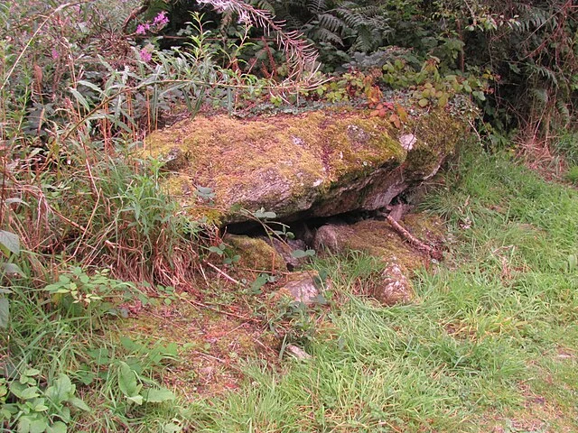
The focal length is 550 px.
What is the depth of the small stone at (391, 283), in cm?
337.7
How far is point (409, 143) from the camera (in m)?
4.080
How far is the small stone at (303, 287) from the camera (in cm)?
322.1
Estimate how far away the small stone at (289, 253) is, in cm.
357.8
